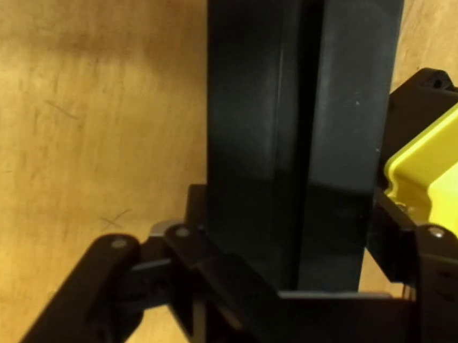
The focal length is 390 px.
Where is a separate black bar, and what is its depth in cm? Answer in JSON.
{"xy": [361, 20], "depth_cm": 11.7}
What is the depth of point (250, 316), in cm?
8.0
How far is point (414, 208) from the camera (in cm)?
16.6
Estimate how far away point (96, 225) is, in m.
0.216
